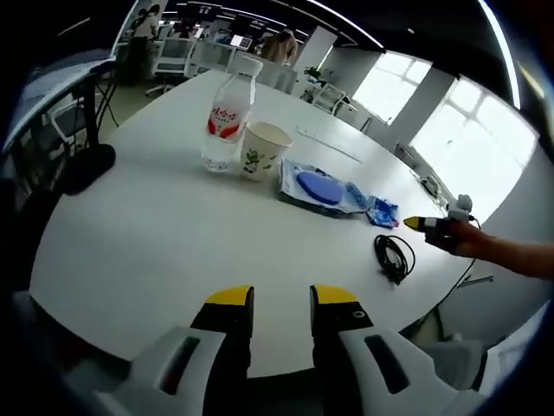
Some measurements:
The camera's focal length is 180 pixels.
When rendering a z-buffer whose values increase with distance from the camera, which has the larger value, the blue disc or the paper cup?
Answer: The blue disc.
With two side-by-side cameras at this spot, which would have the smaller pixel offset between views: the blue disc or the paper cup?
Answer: The blue disc.
